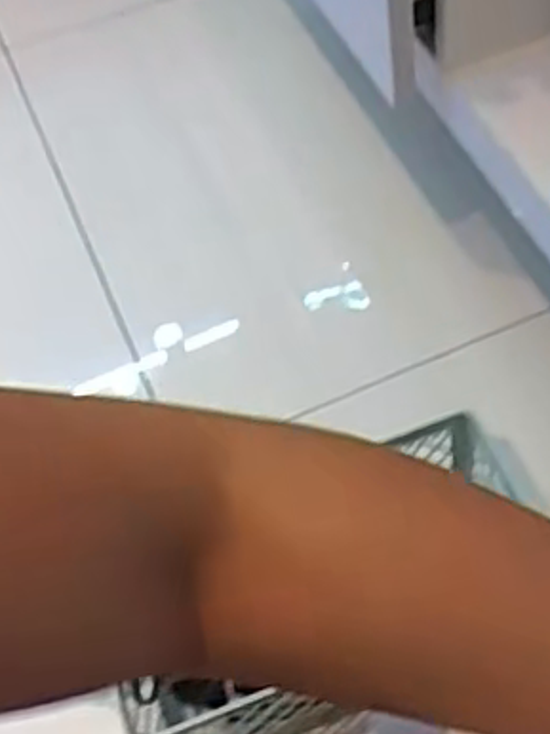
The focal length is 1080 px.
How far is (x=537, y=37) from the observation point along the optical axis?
0.818 meters

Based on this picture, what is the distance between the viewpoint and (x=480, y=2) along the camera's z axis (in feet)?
2.616

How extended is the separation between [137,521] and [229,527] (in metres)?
0.022

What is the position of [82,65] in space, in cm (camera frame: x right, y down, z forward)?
(-21.6, -34.5, 126.7)

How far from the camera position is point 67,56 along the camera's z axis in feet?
4.122

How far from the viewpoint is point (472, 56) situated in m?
0.835

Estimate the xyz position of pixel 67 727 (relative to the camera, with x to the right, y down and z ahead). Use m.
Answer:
(-0.124, 0.220, 0.681)

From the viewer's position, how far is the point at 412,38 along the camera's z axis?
0.791m

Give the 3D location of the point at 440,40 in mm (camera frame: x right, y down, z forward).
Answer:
(129, -253, 823)

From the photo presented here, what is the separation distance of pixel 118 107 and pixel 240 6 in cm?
20.2

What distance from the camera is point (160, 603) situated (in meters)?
0.274

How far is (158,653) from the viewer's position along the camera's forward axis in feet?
0.920

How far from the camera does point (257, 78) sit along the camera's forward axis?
1275mm

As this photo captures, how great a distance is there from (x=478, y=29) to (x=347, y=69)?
0.464 meters

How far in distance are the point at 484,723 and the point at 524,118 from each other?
60.7cm

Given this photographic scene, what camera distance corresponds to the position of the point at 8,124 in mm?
1196

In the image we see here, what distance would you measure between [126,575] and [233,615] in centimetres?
2.8
